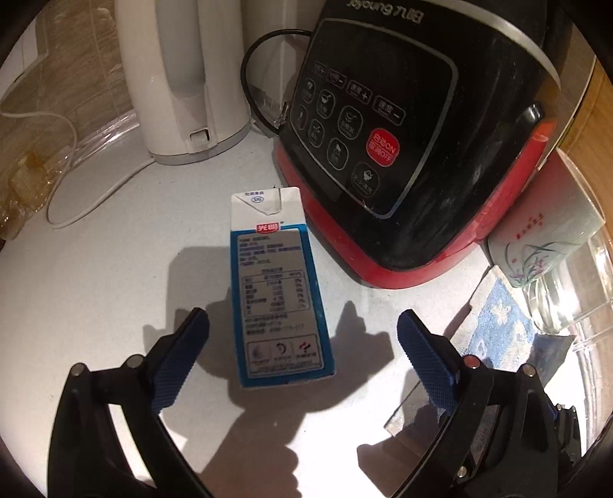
What distance separates pixel x=211, y=70 from the camera? -> Pixel x=211, y=70 sits about 154 millimetres away.
Depth-wise, which is further back, pixel x=269, y=372 or pixel x=358, y=211? -> Farther: pixel x=358, y=211
Which sits in front relative to the camera, pixel x=150, y=372 or pixel x=437, y=233? -> Pixel x=150, y=372 is closer.
Estimate depth: pixel x=335, y=308. -> The camera is 166 millimetres from pixel x=335, y=308.
Please estimate how far pixel x=358, y=211 lies from pixel x=269, y=372. -> Roughly 101 millimetres in a straight line.
What's the range from the camera to pixel x=392, y=166? -> Roughly 107 millimetres.
How far apart are pixel x=150, y=372 and pixel x=437, y=233 in real space, point to point? -> I get 144 millimetres.
